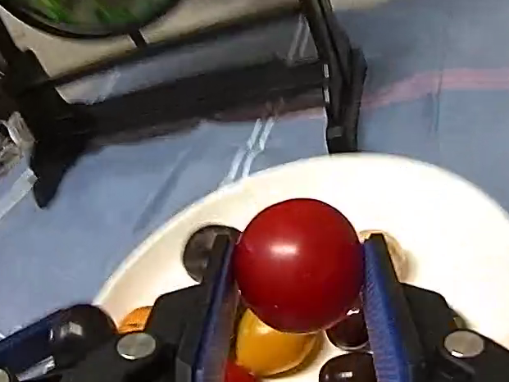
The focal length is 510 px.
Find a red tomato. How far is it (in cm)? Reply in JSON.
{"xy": [297, 261], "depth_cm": 10.7}
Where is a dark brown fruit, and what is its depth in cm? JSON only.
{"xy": [347, 336], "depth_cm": 22.6}
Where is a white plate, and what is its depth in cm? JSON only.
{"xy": [465, 247], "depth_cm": 24.9}
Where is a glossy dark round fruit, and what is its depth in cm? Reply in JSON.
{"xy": [347, 376], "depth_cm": 20.0}
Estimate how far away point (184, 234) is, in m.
0.330
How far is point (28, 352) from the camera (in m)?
0.168
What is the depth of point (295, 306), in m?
0.107
